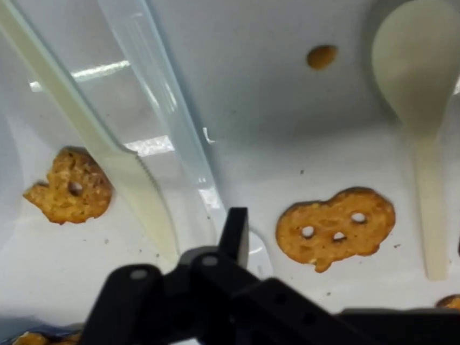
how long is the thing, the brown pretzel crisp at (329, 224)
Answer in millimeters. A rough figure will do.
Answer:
61 mm
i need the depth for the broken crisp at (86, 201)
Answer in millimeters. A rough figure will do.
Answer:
188 mm
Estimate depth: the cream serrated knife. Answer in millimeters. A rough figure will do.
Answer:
189 mm
